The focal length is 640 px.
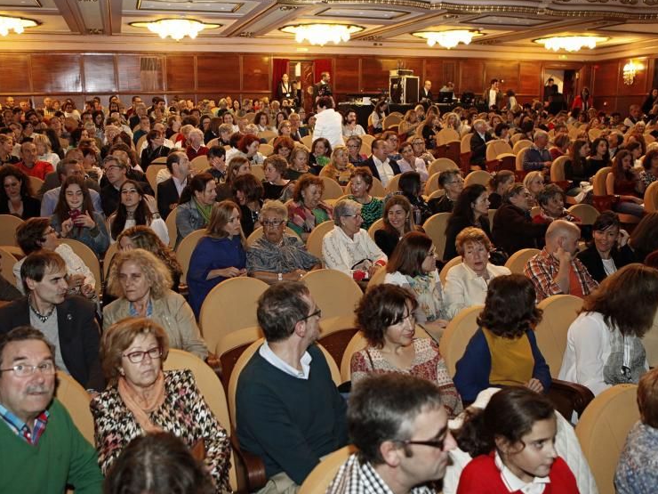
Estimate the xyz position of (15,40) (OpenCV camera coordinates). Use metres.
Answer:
(-7.67, -5.05, 15.52)

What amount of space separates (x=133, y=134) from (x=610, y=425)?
32.5ft

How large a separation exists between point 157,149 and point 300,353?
662 cm

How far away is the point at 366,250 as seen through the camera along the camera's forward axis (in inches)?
187

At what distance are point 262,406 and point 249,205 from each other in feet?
11.0

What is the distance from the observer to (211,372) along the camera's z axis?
104 inches

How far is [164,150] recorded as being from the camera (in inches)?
333

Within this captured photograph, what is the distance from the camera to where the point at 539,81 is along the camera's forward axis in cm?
2058

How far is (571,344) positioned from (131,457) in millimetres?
2316

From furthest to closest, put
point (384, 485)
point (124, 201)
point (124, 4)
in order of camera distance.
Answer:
point (124, 4) → point (124, 201) → point (384, 485)

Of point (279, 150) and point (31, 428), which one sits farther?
point (279, 150)

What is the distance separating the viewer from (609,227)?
4.37 m

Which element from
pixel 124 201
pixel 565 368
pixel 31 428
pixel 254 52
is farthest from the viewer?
pixel 254 52

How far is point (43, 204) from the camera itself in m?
5.48

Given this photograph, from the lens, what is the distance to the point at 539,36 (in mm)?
15915

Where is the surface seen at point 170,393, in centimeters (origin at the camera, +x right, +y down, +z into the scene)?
(-58, 54, 233)

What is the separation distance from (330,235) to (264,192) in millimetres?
1746

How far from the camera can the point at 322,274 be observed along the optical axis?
3.92 m

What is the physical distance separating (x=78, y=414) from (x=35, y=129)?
29.3 feet

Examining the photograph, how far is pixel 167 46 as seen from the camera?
54.8ft

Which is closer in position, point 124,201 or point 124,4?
point 124,201

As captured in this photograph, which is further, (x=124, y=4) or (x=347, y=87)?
(x=347, y=87)

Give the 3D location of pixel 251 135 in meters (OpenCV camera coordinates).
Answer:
(-1.00, -1.43, 8.23)
